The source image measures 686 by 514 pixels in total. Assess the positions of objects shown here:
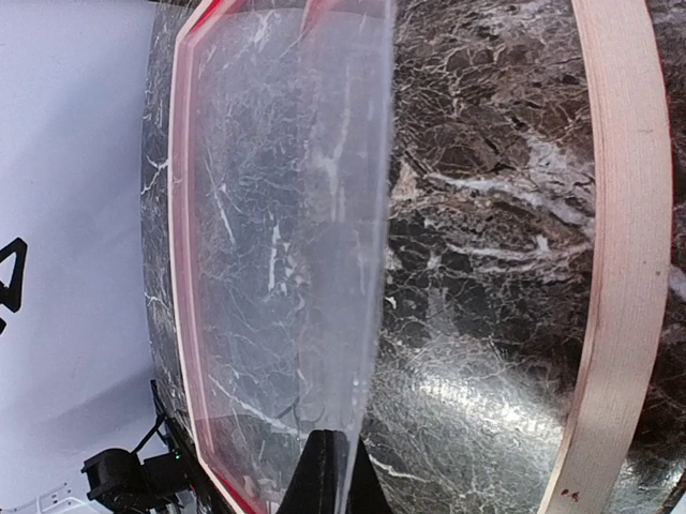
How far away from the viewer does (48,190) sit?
1.491 feet

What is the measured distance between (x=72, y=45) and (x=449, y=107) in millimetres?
639

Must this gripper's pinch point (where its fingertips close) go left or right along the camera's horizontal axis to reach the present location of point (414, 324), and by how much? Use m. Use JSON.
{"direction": "right", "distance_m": 0.029}

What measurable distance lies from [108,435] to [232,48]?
2.301 ft

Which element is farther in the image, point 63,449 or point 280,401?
point 63,449

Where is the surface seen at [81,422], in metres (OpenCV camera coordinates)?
(-0.470, 0.308, 0.529)

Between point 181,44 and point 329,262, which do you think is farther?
point 181,44

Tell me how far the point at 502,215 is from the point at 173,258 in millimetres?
288

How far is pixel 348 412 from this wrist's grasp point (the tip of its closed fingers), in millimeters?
73

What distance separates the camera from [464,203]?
111 mm

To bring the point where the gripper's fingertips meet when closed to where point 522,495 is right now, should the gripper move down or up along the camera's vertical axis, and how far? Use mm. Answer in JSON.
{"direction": "down", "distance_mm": 30}

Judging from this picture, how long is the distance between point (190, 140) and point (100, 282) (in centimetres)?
38.4

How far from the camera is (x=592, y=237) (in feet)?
0.26

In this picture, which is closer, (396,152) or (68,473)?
(396,152)

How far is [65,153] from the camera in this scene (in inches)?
18.20

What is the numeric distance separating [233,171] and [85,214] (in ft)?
1.40

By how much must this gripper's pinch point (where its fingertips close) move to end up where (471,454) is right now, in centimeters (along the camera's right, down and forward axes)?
(4.9, 1.9, 2.0)

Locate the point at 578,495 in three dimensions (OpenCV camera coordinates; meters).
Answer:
(0.071, 0.068, 0.074)

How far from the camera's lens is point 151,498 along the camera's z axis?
385mm

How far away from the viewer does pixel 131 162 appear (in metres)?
0.54

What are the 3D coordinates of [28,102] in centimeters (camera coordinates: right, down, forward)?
(-48.1, -24.5, 40.4)

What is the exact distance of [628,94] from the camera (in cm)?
6.1

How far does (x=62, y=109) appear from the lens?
0.44m

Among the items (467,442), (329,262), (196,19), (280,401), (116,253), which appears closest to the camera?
(467,442)

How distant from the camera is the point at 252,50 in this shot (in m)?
0.20

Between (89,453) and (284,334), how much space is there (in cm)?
65.1

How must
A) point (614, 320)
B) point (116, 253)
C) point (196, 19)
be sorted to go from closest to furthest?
1. point (614, 320)
2. point (196, 19)
3. point (116, 253)
